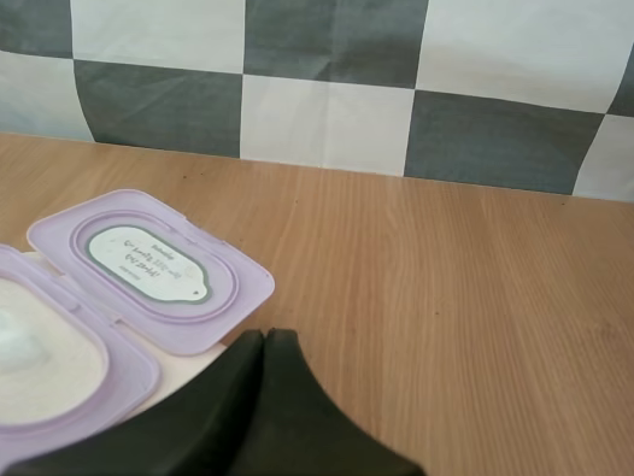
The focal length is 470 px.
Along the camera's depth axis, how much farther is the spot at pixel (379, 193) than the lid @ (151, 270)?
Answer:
Approximately 7.5 in.
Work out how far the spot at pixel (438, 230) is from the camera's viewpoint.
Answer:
Approximately 14.6 in.
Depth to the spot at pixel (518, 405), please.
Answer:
Approximately 9.7 in.
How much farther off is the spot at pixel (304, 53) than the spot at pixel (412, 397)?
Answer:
Approximately 6.1 in.
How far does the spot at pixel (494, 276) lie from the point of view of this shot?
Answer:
Approximately 13.0 in.
